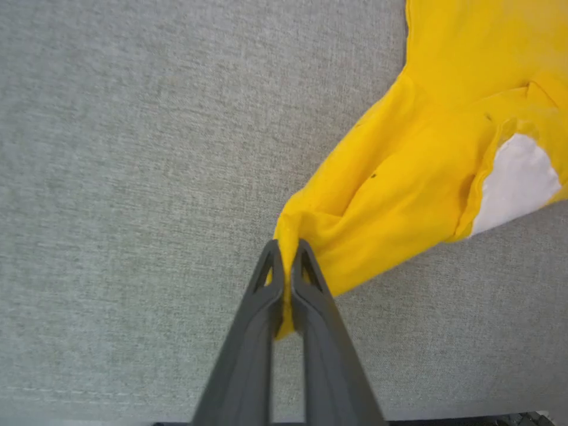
(1) So how far away from us is the surface at (6, 19) in this picture, in cm?
Solution: It's roughly 12.1 centimeters from the lens.
(2) Is the camera more than 20 centimeters away from the surface at (240, 15)? Answer yes or no.
Solution: no
(3) Estimate the camera's range to the surface at (409, 152). (in cm)
Solution: Around 13.1 centimeters.
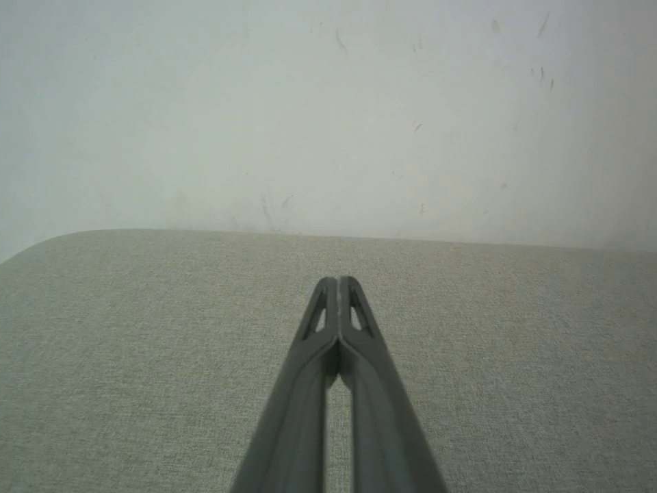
(4) So how far away from us is the surface at (171, 137) in this picture, in cm?
Solution: It's roughly 52.8 centimeters from the lens.
(5) Is the camera more than 100 centimeters away from the surface at (254, 237)? Answer yes or no.
Solution: no
(6) Estimate the camera's range to the surface at (592, 173). (in cm)
Solution: Around 50.6 centimeters.
